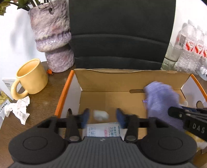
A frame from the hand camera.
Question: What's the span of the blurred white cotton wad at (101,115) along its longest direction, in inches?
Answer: Maybe 1.4 in.

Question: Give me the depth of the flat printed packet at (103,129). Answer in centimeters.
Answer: Looks like 13.8 cm.

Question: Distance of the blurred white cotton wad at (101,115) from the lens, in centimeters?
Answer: Roughly 20.6 cm from the viewpoint.

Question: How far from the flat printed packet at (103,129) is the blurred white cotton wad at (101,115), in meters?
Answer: Approximately 0.068 m.

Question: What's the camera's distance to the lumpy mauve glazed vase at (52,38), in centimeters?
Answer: Close to 21.7 cm.

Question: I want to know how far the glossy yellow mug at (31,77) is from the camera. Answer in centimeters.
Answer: 21.3 cm.

